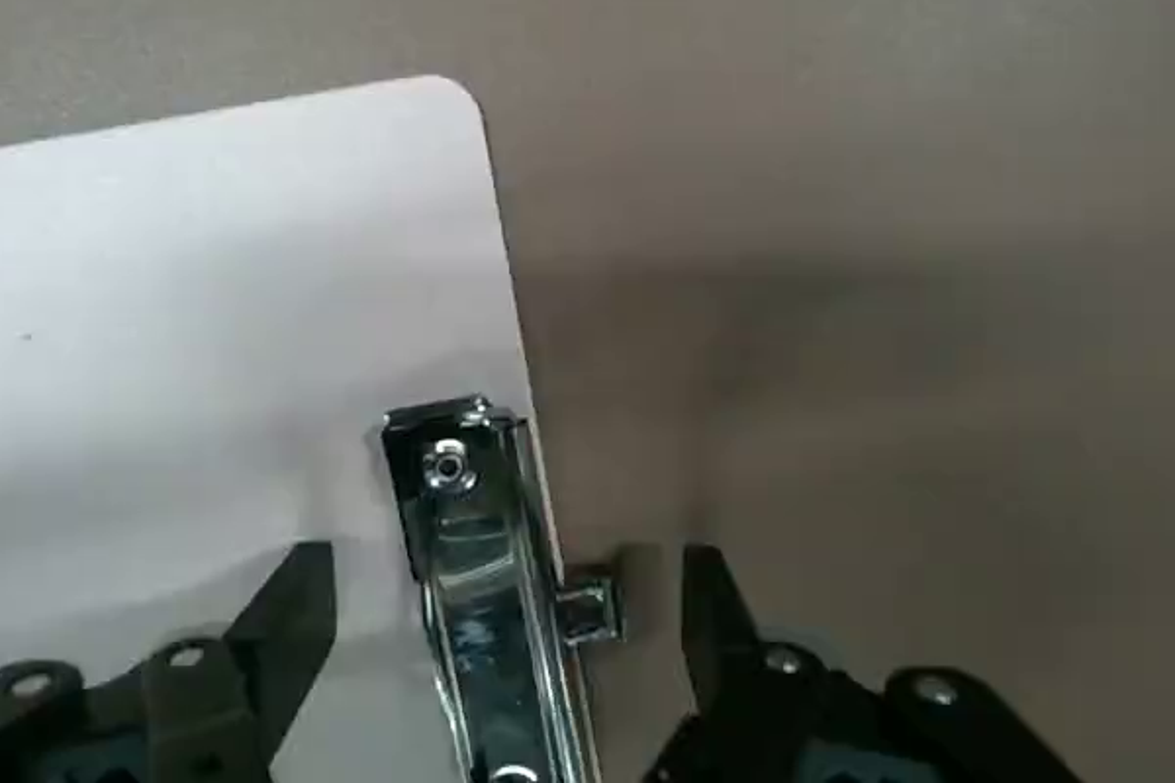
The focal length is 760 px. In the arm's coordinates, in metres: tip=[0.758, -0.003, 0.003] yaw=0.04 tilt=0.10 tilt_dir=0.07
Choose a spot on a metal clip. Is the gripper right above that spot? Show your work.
Metal clip: pixel (490, 586)
Spot straight below the gripper: (511, 570)
Error right in the image ~ -0.004 m
Error up in the image ~ 0.001 m
Image right, in the arm's axes = (cos(yaw), sin(yaw)) = (cos(0.04), sin(0.04)) = (0.999, 0.040)
Image up, in the arm's axes = (-sin(yaw), cos(yaw)) = (-0.040, 0.999)
Move = error right * image right + error up * image up = -0.004 * (0.999, 0.040) + 0.001 * (-0.040, 0.999) = (-0.004, 0.001) m
Target = tip + move = (0.758, -0.003) + (-0.004, 0.001) = (0.754, -0.002) m
Distance to move = sqrt((-0.004)**2 + 0.001**2) = 0.004 m
Lined up (within 0.02 m)? 0.004 < 0.02, so yes
